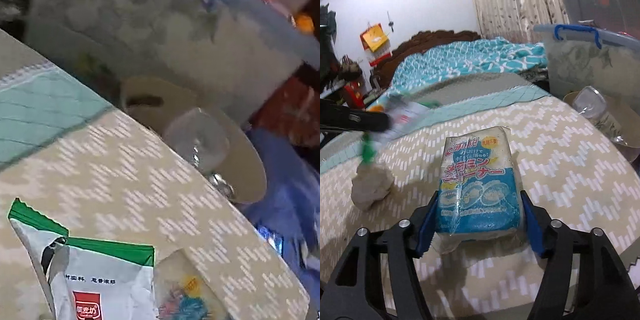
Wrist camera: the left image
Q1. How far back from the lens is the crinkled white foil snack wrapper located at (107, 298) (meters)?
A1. 0.126 m.

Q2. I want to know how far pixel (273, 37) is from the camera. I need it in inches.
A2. 18.1 in.

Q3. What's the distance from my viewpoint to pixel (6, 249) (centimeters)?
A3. 19.6 cm.

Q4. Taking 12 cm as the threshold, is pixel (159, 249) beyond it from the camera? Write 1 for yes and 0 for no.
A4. 1

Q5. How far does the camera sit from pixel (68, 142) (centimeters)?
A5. 29.6 cm.

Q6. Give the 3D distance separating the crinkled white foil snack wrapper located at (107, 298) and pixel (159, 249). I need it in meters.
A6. 0.136 m.

